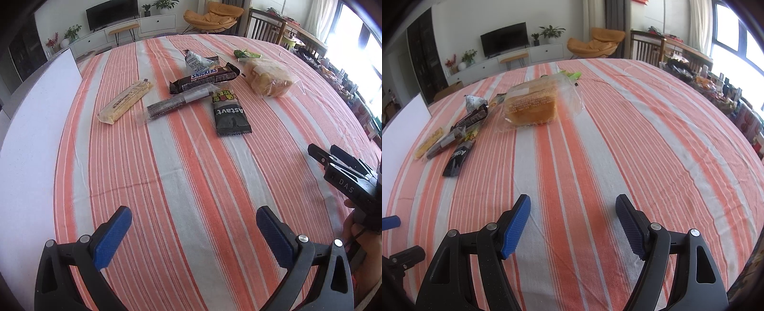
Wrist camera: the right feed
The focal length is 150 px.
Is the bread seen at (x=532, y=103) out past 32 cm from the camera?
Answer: no
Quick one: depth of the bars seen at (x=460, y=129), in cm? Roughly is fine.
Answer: around 18 cm
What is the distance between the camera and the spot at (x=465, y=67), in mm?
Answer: around 1884 mm
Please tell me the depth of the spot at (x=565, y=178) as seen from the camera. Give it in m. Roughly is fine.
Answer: around 0.14 m
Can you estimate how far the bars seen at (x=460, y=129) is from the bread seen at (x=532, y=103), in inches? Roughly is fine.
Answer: around 5 in
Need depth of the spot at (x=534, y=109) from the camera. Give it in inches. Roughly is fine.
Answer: around 7 in
